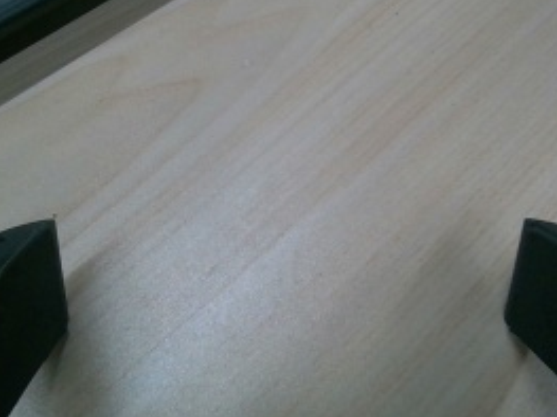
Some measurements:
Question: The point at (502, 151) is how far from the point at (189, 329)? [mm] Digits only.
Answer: 116

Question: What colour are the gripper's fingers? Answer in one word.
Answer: Black

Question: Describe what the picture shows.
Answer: A close view of a pale wood-grained surface with a dark gripper finger at the left and right edges and a darker area in the top left corner.

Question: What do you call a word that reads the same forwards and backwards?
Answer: A palindrome

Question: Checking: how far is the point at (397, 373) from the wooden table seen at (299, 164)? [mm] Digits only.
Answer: 68

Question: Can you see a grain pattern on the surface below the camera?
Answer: Yes, a grain is visible.

